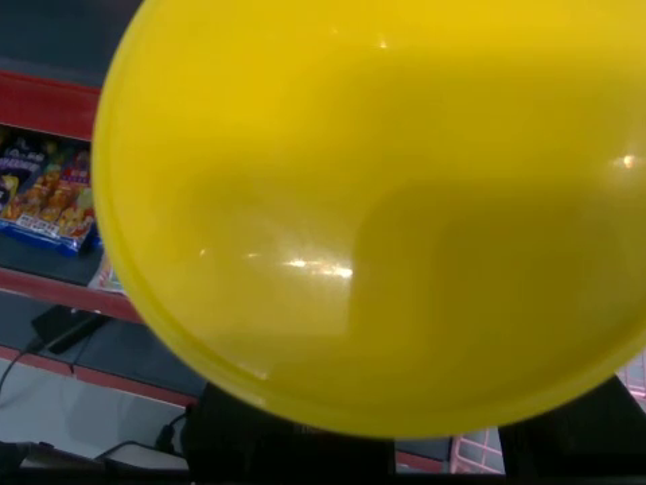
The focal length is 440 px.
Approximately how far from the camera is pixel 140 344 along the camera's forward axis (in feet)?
3.64

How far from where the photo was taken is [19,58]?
0.35 metres

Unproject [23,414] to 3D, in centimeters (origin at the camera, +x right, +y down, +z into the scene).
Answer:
(-70.9, 41.0, 112.2)

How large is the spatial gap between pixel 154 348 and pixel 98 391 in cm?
17.7

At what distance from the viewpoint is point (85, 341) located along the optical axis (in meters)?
1.12

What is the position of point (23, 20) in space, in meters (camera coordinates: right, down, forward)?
(-0.237, -0.177, 0.376)

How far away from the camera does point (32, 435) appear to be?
43.65 inches

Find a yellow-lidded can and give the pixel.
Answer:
[415,202]

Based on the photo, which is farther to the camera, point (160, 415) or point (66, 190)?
point (160, 415)

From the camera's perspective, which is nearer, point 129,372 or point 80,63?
point 80,63

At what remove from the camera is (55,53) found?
1.151ft

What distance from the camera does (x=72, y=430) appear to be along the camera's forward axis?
109.8cm

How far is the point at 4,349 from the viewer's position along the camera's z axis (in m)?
1.10

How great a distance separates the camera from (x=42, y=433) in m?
1.11

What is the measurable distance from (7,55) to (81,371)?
0.93m

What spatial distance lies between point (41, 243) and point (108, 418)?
0.55m

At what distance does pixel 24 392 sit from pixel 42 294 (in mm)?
540
